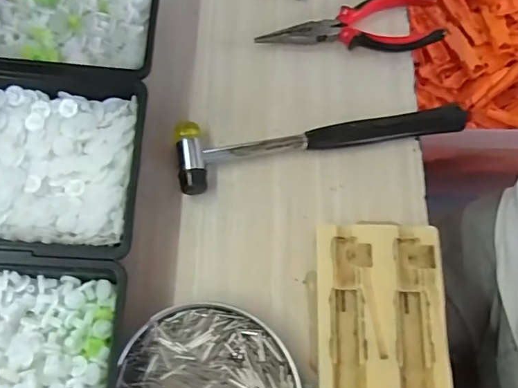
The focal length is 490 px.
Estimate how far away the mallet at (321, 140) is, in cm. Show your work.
Endpoints: (176, 151), (461, 131)
Physical size ≈ 24.0 cm
Apparent size = sqrt((461 - 176)^2 + (151 - 131)^2) = 286 px
Depth = focal length * physical size / apparent size = 490 * 24.0 / 286 = 41.1 cm
